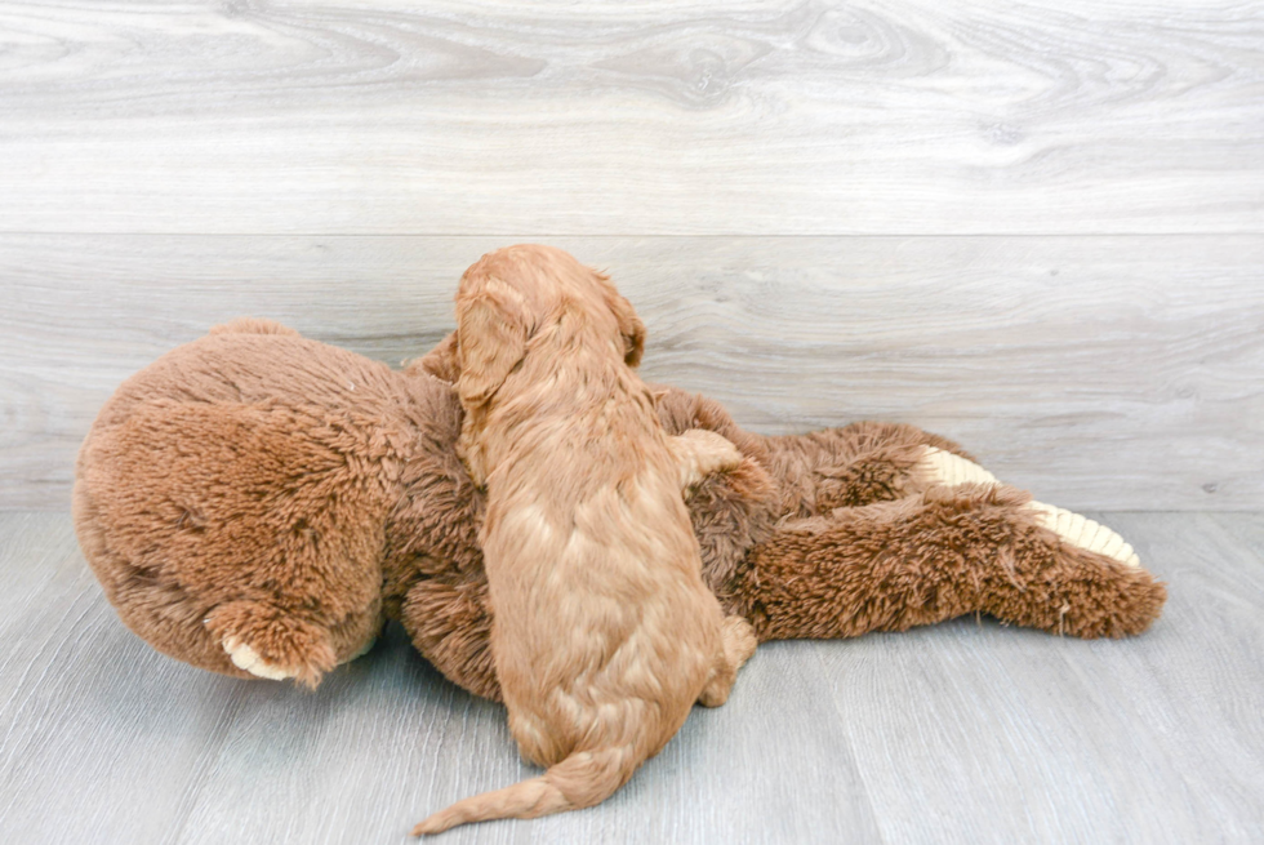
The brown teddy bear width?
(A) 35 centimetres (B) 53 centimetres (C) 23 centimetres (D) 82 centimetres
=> C
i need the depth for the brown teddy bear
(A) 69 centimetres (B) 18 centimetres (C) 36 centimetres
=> A
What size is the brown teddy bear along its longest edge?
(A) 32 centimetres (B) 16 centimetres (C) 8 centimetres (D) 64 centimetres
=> D
